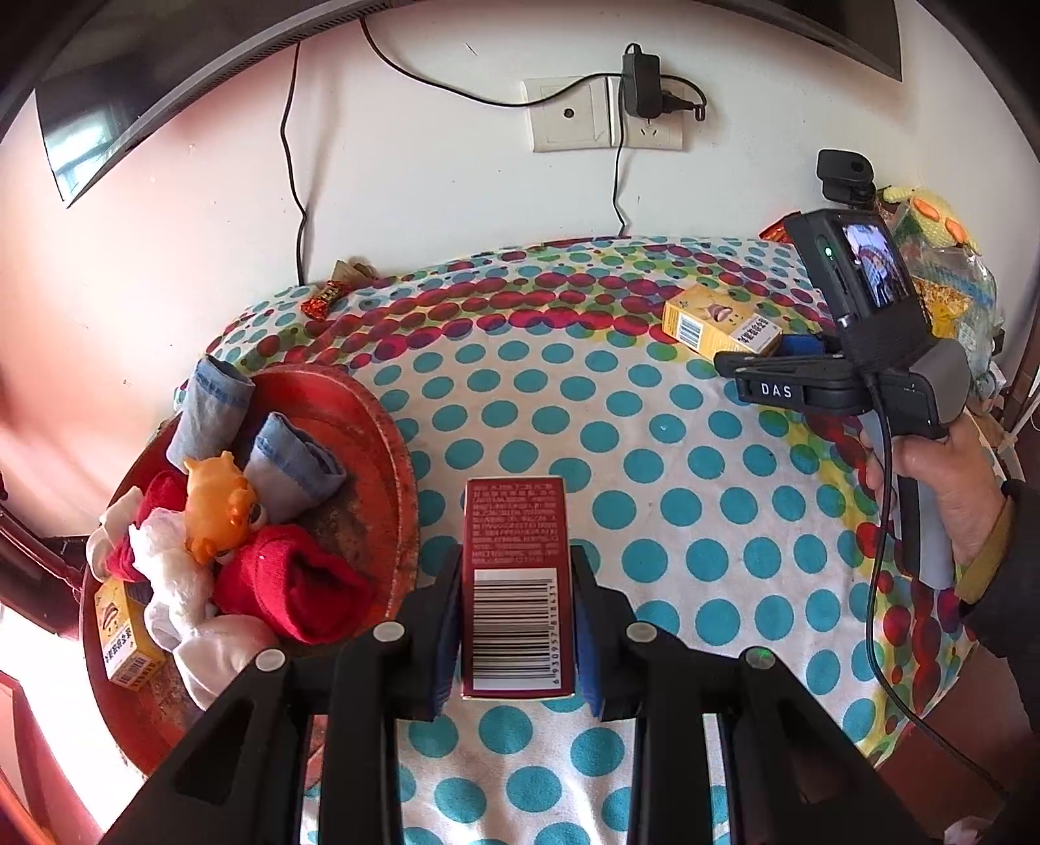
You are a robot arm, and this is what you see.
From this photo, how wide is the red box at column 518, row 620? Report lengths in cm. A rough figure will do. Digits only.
3
